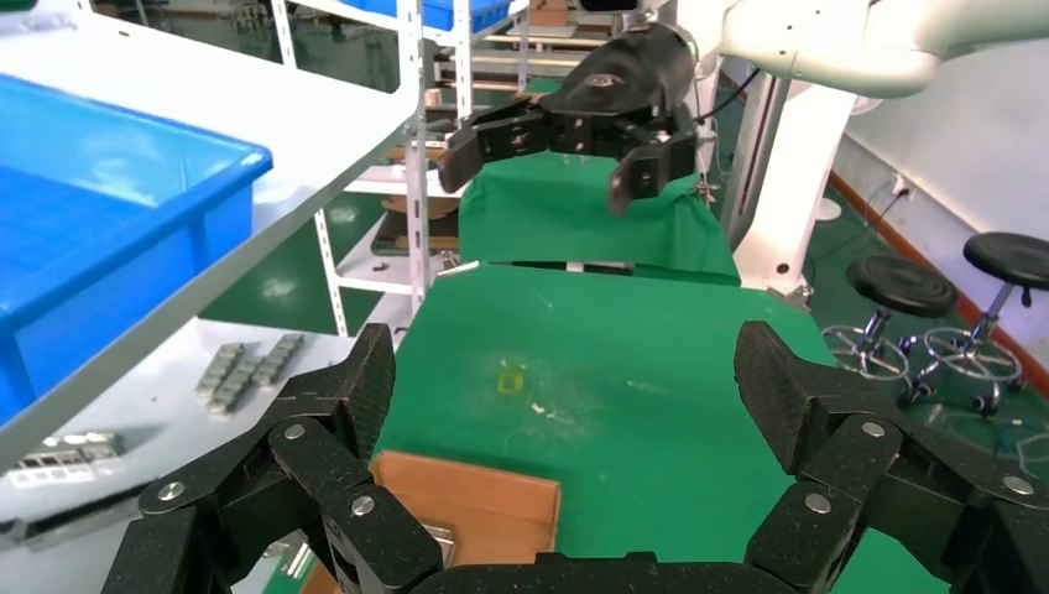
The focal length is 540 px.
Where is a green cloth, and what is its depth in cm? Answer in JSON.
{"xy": [537, 217], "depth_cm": 136.0}
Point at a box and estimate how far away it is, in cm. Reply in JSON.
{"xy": [125, 185], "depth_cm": 39.9}
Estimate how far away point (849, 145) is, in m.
3.315
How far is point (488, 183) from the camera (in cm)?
133.1
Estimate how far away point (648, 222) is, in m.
1.331
